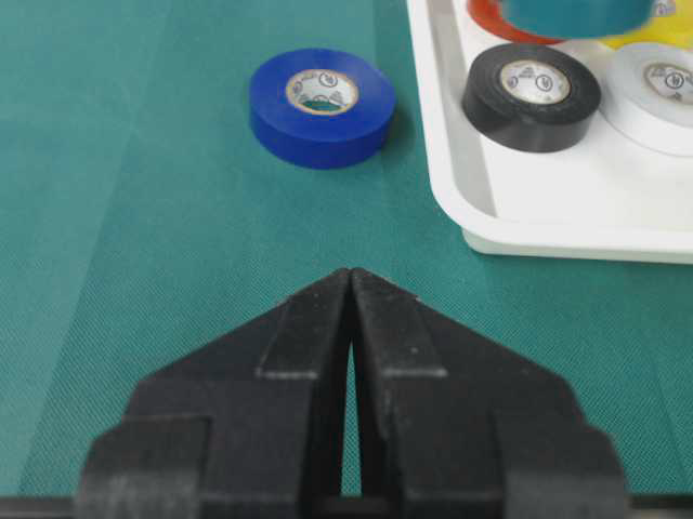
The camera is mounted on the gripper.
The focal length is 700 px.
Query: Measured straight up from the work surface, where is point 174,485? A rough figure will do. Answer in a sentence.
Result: Relative to the work surface, the height of point 174,485 is 0.18 metres.
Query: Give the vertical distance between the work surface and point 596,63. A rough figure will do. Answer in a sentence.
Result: Measured up from the work surface, point 596,63 is at 0.00 metres.
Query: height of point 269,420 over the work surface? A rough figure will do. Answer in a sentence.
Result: Relative to the work surface, the height of point 269,420 is 0.18 metres.
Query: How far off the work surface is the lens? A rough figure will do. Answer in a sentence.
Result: The camera is 0.24 metres above the work surface.
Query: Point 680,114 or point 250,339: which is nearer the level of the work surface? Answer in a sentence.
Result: The one that's lower is point 680,114.
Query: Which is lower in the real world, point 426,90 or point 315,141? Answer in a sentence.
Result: The one that's lower is point 315,141.
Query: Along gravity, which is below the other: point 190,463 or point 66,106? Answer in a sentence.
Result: The one that's lower is point 66,106.
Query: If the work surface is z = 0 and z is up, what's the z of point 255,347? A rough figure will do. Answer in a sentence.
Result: Point 255,347 is 0.17 metres above the work surface.
